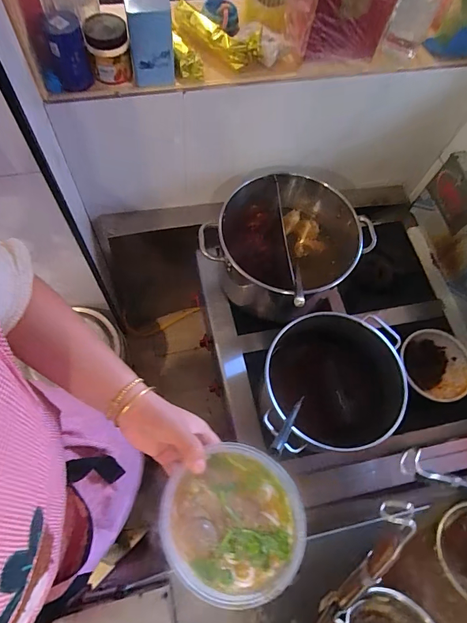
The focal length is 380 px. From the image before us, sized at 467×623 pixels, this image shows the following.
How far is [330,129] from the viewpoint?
3.145ft

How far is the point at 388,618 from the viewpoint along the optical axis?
486 millimetres

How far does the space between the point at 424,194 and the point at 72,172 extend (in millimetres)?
970

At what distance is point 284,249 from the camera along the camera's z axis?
1050 mm

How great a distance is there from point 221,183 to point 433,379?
0.757 meters

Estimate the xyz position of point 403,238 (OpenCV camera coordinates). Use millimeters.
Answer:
(537, -228, 1243)

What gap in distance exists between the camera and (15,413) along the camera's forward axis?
24.8 centimetres

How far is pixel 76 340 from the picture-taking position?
16.55 inches

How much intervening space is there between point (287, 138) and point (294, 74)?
0.177 meters

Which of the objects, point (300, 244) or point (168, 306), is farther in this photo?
point (168, 306)

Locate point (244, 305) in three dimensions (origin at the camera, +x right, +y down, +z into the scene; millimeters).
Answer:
(27, -14, 1059)

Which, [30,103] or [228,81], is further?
[228,81]

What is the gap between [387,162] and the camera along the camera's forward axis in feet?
3.547

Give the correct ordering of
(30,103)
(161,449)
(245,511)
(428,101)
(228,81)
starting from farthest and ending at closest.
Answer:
(428,101)
(228,81)
(30,103)
(161,449)
(245,511)

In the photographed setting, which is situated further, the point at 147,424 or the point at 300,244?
the point at 300,244

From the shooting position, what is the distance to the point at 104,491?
0.619 m

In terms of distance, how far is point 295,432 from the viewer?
2.476 ft

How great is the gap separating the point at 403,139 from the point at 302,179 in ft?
0.946

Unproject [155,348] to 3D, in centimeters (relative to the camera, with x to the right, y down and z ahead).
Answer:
(-30.1, 14.3, 143.4)

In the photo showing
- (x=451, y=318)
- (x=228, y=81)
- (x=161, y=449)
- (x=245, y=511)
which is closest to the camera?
(x=245, y=511)

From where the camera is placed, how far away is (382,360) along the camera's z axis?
0.902 m

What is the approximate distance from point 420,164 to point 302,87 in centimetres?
47.3

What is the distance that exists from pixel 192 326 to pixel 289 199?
64.5 centimetres
